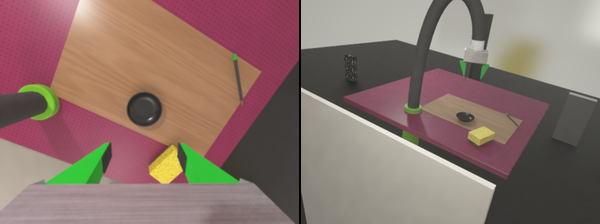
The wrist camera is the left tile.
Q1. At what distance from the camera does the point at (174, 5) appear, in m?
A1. approximately 0.307 m

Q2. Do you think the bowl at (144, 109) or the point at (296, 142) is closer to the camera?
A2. the bowl at (144, 109)

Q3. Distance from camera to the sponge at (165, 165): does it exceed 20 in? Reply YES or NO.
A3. NO

